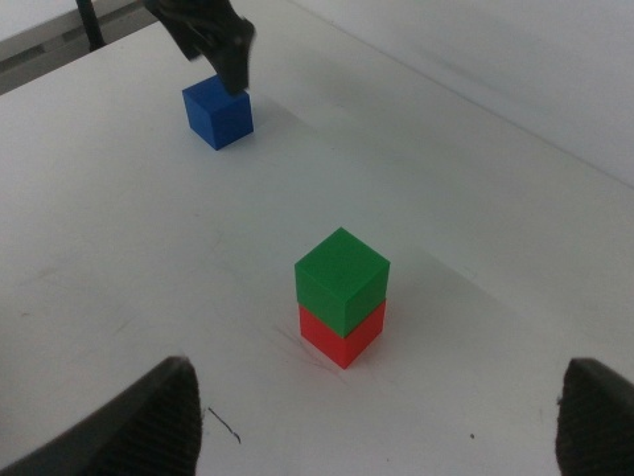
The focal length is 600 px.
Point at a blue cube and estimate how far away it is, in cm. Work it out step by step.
Location: (217, 110)
Edge pixels: (204, 81), (234, 140)
Size in pixels = sqrt((234 - 204)^2 + (140 - 81)^2) = 66 px
Physical size ≈ 6.8 cm
Depth = focal length * physical size / size in pixels = 600 * 6.8 / 66 = 61.8 cm
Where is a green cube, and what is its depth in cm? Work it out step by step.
Location: (341, 271)
Edge pixels: (310, 311), (372, 250)
Size in pixels = sqrt((372 - 310)^2 + (311 - 250)^2) = 87 px
Physical size ≈ 6.9 cm
Depth = focal length * physical size / size in pixels = 600 * 6.9 / 87 = 47.6 cm
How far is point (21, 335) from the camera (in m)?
0.504
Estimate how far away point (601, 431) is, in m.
0.101
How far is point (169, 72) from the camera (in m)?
0.719
